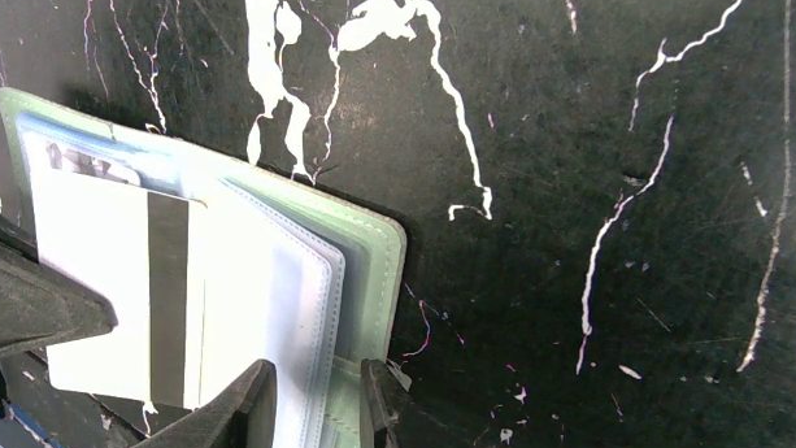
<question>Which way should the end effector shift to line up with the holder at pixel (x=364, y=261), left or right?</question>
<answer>Confirmed: right.</answer>
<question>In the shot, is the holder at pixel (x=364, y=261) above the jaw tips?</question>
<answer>Yes.</answer>
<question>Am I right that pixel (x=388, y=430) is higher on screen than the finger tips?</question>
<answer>No.</answer>
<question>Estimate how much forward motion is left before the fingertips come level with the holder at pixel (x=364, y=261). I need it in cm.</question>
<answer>Close to 1.6 centimeters.</answer>
